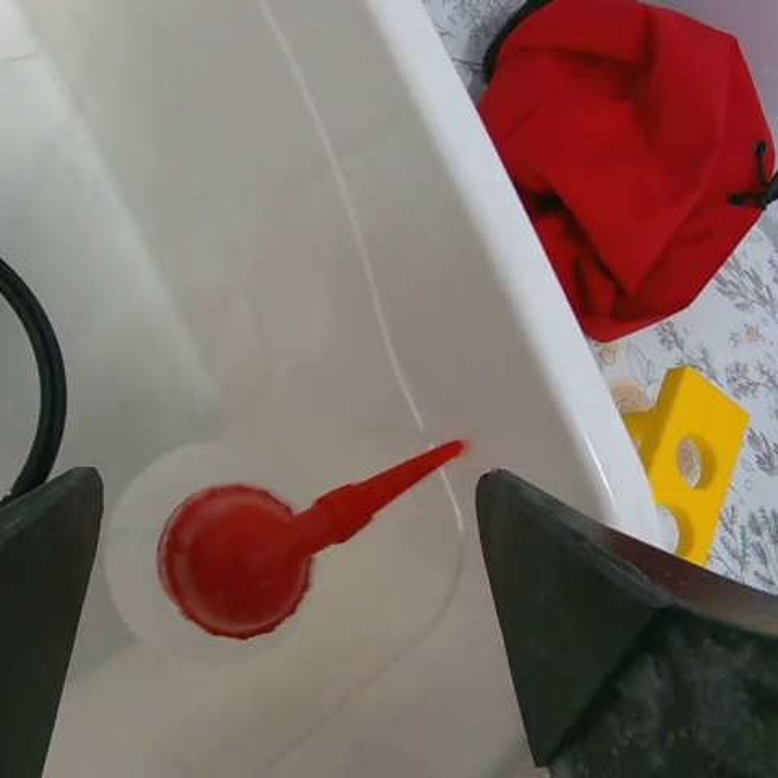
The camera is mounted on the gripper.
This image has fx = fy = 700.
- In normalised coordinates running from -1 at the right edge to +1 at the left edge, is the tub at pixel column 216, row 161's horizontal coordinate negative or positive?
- Positive
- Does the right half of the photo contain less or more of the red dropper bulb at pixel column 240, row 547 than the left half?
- Less
